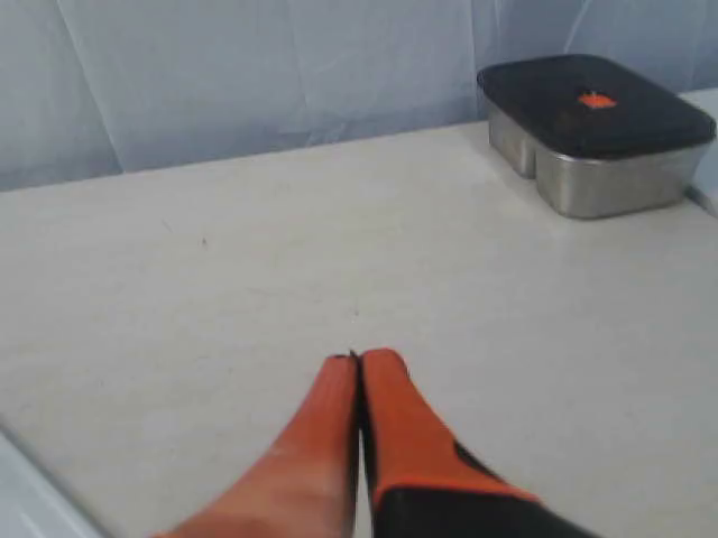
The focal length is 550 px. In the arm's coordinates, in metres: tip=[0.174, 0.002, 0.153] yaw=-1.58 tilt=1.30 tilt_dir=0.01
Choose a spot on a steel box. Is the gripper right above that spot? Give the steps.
Steel box: at (595, 135)
Where the gripper would land: below the image
Gap right in the image ≈ 0.205 m
Gap up in the image ≈ 0.374 m
Image right, in the arm's axes = (cos(yaw), sin(yaw)) = (cos(-1.58), sin(-1.58)) = (-0.009, -1.000)
Image up, in the arm's axes = (-sin(yaw), cos(yaw)) = (1.000, -0.009)
Move = gap right * image right + gap up * image up = 0.205 * (-0.009, -1.000) + 0.374 * (1.000, -0.009) = (0.372, -0.208) m
New position = tip + move = (0.174, 0.002) + (0.372, -0.208) = (0.546, -0.206) m
Distance to move = sqrt(0.372^2 + (-0.208)^2) = 0.426 m
Lined up (within 0.02 m)? 0.426 >= 0.02, so no
